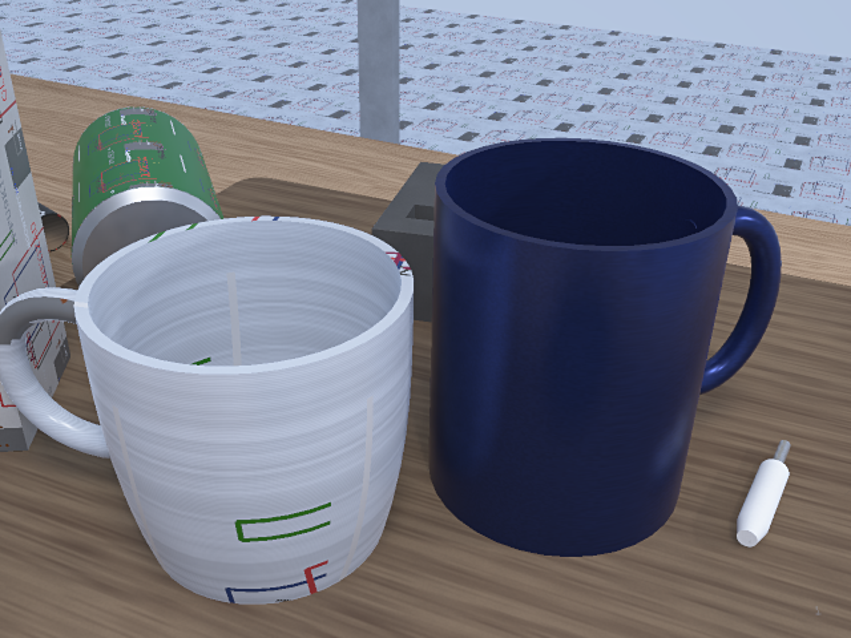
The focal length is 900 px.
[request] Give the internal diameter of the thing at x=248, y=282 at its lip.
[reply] 3.4 inches
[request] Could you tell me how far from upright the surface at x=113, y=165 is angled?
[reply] 70°
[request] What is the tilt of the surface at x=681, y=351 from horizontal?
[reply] 90°
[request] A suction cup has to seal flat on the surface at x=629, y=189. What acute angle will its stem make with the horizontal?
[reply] 0°
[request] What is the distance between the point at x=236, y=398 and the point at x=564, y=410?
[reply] 3.7 inches
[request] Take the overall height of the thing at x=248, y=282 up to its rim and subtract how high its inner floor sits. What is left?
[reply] 3.2 inches
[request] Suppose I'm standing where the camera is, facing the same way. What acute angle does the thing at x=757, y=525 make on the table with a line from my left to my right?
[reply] 59°
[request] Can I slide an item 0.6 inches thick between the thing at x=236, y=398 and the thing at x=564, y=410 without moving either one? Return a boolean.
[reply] false
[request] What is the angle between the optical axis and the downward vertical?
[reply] 60°
